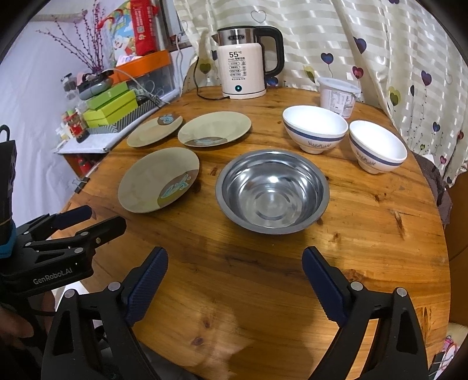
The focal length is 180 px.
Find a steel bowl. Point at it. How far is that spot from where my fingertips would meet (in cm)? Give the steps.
Where the fingertips would meet: at (235, 248), depth: about 12.9 cm
Steel bowl: at (268, 191), depth: about 23.6 cm
Ahead = object depth - fingertip depth = 23.6 - 12.9 = 10.7 cm
Right of the fingertips: about 4.5 cm
Down from the fingertips: about -4.5 cm
Total distance = sqrt(ahead^2 + right^2 + down^2) = sqrt(10.7^2 + 4.5^2 + (-4.5)^2) = 12.4 cm
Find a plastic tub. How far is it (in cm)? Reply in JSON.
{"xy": [338, 94], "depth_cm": 31.7}
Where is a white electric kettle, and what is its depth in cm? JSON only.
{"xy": [241, 55], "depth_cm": 38.4}
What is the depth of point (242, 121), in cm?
35.1
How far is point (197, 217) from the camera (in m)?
0.230
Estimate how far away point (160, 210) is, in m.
0.244
